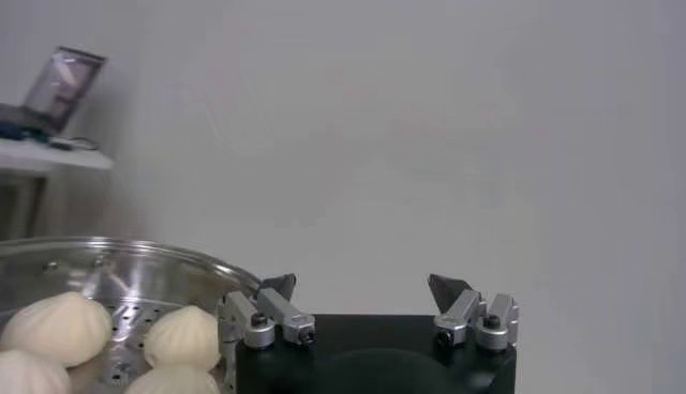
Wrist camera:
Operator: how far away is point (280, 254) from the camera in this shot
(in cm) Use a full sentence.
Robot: The range from the camera to point (280, 254) is 66.6 cm.
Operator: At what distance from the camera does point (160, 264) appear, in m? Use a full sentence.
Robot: Seen from the camera, point (160, 264) lies at a depth of 0.428 m.
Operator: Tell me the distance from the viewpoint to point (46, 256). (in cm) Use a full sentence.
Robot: From where the picture was taken, point (46, 256) is about 35.8 cm away.
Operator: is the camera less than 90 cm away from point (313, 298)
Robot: yes
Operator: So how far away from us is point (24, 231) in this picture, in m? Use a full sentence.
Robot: In camera coordinates, point (24, 231) has a depth of 1.405 m.
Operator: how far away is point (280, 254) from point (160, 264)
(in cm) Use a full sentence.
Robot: Going straight from point (160, 264) to point (280, 254) covers 26.1 cm.
